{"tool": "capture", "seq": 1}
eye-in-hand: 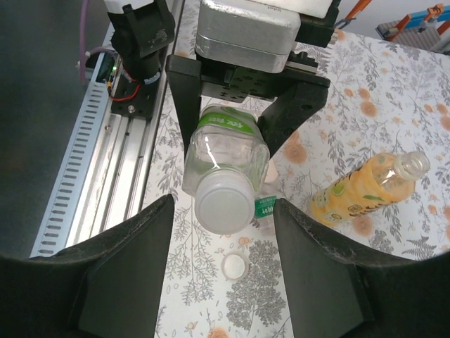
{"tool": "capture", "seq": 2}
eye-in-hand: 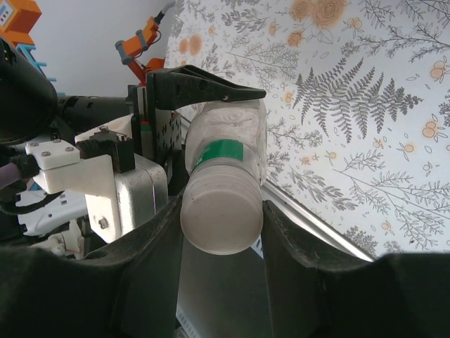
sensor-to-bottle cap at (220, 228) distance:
0.13 metres
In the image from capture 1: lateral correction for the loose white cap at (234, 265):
right
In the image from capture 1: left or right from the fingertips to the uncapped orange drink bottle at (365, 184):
right
